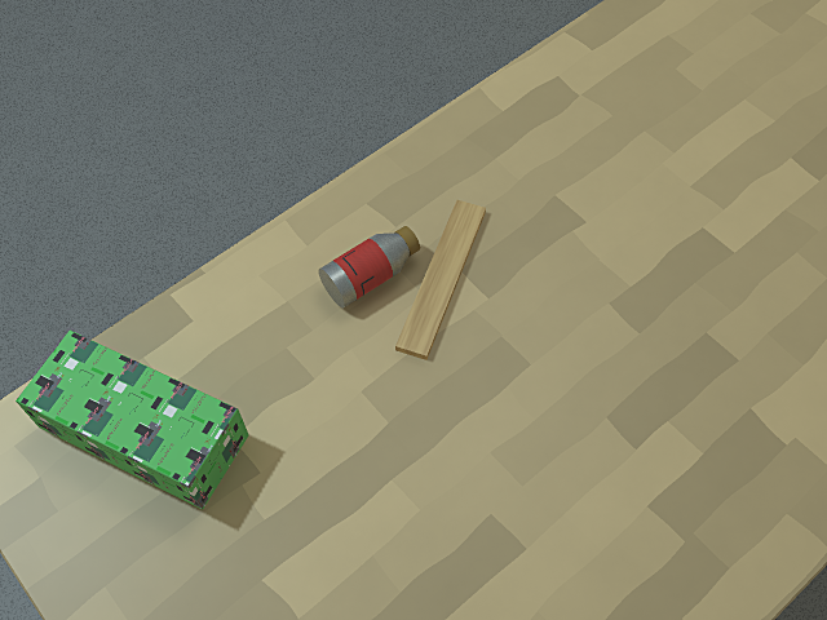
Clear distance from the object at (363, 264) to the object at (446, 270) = 0.016 metres
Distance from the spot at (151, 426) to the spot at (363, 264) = 0.261 metres
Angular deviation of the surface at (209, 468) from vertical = 0°
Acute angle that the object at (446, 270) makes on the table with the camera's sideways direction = 70°
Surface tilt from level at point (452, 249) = 0°
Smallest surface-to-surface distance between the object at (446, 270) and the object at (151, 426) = 0.168 metres
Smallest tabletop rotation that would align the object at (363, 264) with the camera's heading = 54°
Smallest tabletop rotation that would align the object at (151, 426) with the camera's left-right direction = 26°
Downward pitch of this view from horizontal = 60°
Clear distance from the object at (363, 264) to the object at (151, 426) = 0.160 metres
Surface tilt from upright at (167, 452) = 90°
